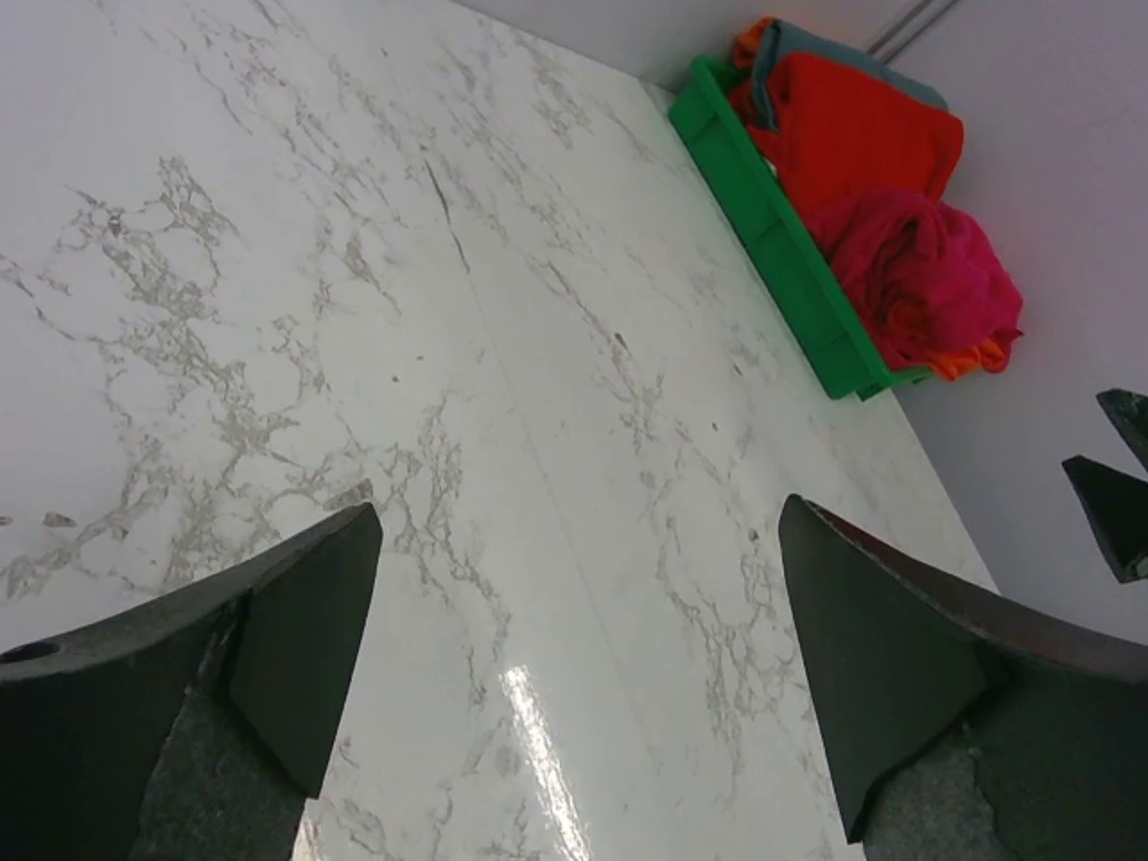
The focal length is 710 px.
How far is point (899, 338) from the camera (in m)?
0.638
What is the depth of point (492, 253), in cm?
44.7
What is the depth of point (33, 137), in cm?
29.5
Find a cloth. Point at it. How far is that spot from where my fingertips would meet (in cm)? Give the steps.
Where the fingertips would meet: pixel (576, 521), depth ≈ 14.9 cm
Cloth: pixel (854, 135), depth ≈ 66.1 cm
Ahead = object depth - fingertip depth = 66.1 - 14.9 = 51.2 cm
Right of the fingertips ≈ 25.8 cm
Down from the fingertips ≈ -30.0 cm
Total distance = √(ahead² + right² + down²) = √(51.2² + 25.8² + (-30.0)²) = 64.7 cm
